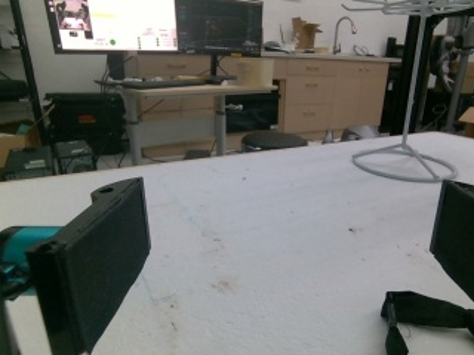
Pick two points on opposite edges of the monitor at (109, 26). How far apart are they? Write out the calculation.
Actual span ≈ 58.6 cm
Edges: (49, 26), (175, 26)
Span in the image = 175 - 49 = 126 px
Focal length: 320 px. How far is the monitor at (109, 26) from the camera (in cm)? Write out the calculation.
Depth = focal length × actual span / span in the image = 320 × 58.6 / 126 = 148.8 cm
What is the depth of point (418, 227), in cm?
28.4
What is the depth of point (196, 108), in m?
2.55
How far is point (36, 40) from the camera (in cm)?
247.1
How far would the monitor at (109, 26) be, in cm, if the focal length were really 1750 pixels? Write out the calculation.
Depth = focal length × actual span / span in the image = 1750 × 58.6 / 126 = 813.9 cm
